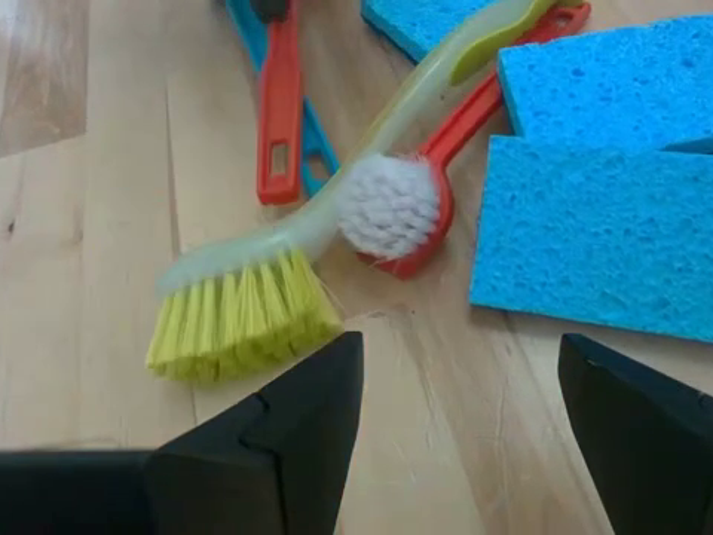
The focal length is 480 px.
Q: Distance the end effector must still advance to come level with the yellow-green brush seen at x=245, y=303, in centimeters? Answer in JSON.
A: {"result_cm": 6.6}
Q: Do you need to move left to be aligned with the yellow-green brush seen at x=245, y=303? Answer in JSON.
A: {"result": true}
